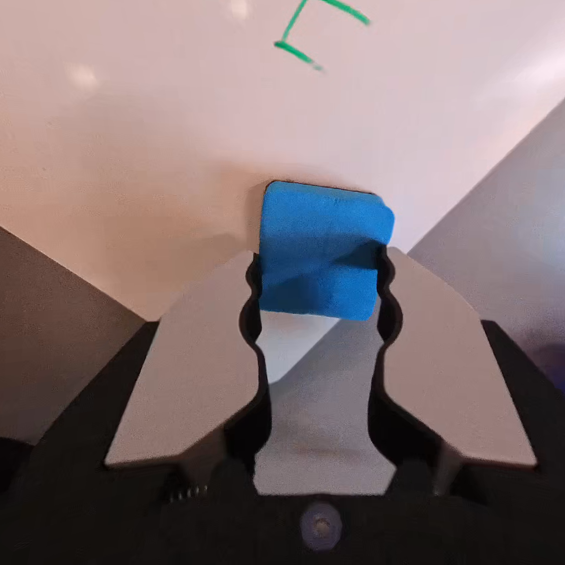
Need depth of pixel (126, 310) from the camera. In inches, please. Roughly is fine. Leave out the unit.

8

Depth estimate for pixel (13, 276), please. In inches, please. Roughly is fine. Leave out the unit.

8

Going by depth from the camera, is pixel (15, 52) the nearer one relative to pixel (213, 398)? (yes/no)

No.

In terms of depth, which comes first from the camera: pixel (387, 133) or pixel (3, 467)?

pixel (387, 133)

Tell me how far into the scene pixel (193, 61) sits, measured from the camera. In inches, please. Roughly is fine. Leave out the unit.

5

